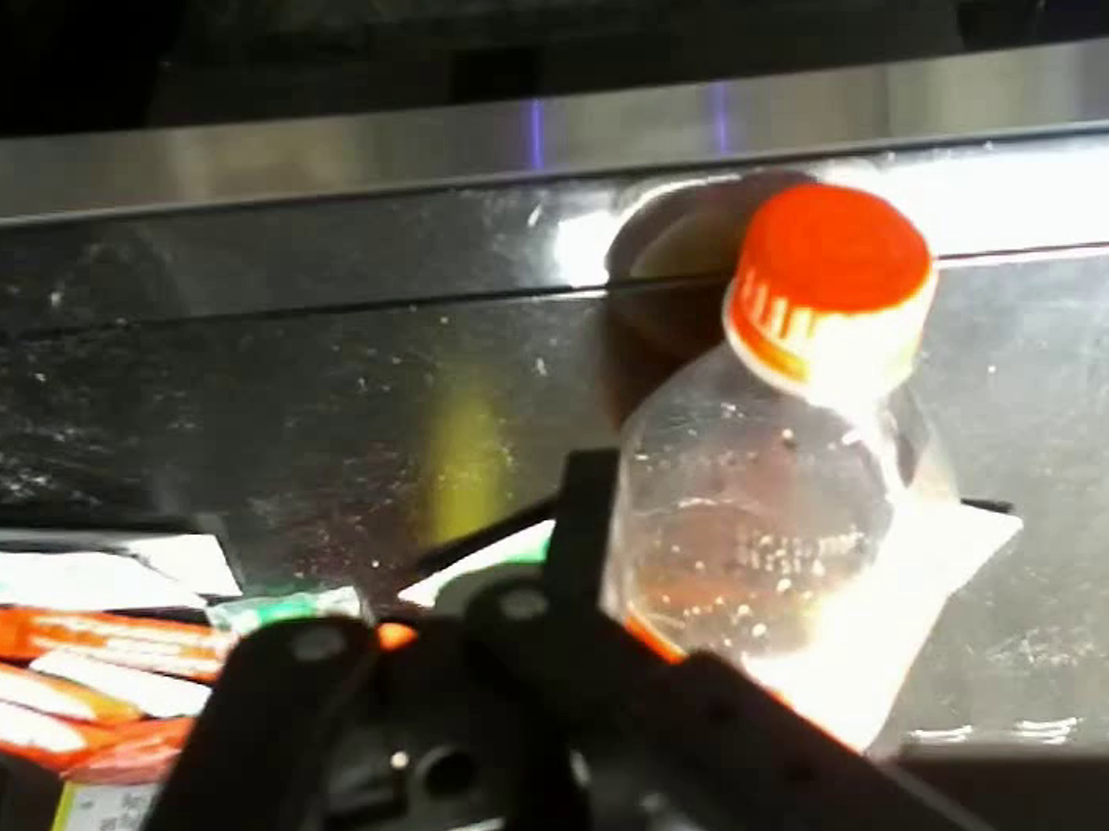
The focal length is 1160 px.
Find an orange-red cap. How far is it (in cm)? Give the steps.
Position in the image: (836, 276)
Edges: (805, 383), (860, 191)
Size in pixels = √((860 − 805)² + (383 − 191)²) = 200 px
Physical size ≈ 3.3 cm
Distance from the camera = focal length × physical size ÷ size in pixels = 1160 × 3.3 ÷ 200 = 19.1 cm
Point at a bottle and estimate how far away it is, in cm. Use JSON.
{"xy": [787, 489], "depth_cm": 19.6}
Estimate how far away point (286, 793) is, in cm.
8.8
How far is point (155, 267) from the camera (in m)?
0.217
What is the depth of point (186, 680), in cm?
34.6
